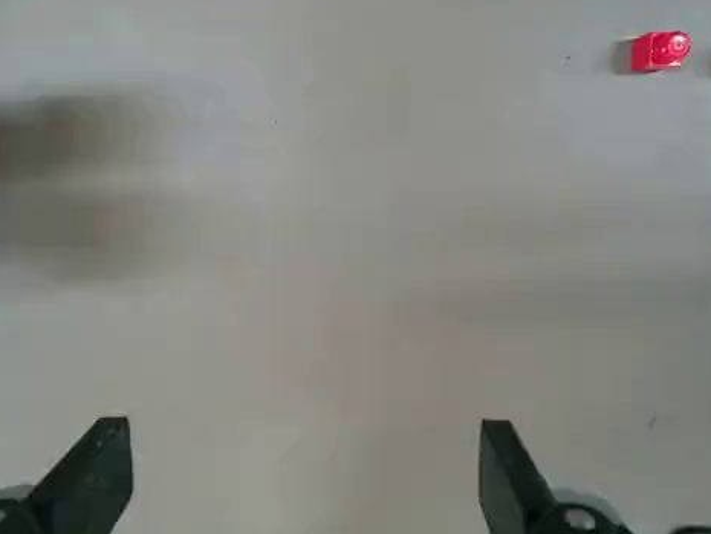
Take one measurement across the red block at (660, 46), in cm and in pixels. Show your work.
True span ≈ 3.3 cm
Edge pixels: (659, 32), (662, 68)
Apparent span = sqrt((662 - 659)^2 + (68 - 32)^2) = 36 px
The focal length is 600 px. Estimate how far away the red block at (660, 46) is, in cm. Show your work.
Distance from the camera = focal length * true span / apparent span = 600 * 3.3 / 36 = 55.0 cm
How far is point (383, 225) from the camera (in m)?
0.627
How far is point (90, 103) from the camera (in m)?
0.610
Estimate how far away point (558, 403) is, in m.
0.657
